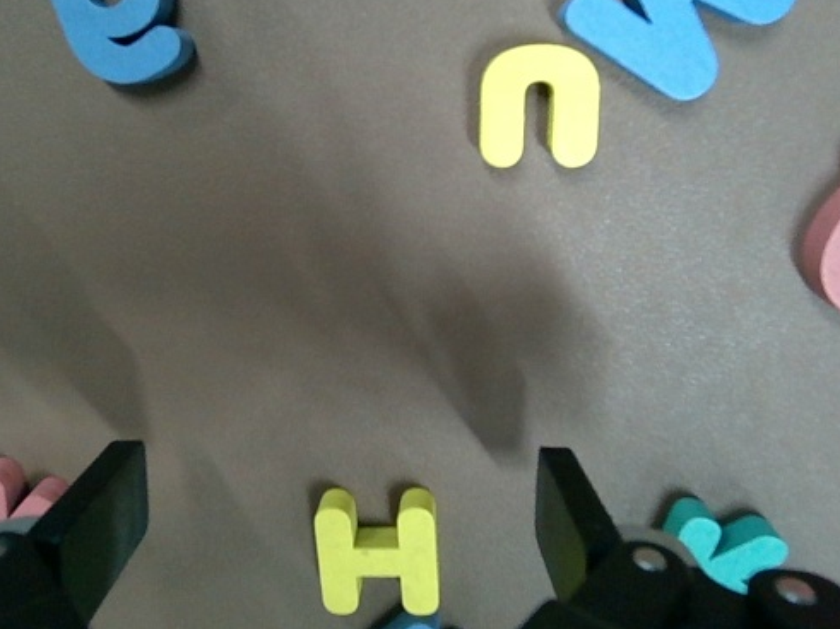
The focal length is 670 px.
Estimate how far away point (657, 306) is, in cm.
14.8
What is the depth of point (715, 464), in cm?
15.7
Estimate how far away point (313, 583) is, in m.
0.17
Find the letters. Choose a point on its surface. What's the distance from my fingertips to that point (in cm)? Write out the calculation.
Where the fingertips would meet: at (343, 480), depth ≈ 16.4 cm
Letters: at (377, 549), depth ≈ 16.1 cm
Ahead = object depth - fingertip depth = 16.1 - 16.4 = -0.3 cm
Right of the fingertips ≈ 0.8 cm
Down from the fingertips ≈ 1.6 cm
Straight-line distance = sqrt(ahead^2 + right^2 + down^2) = sqrt((-0.3)^2 + 0.8^2 + 1.6^2) = 1.8 cm
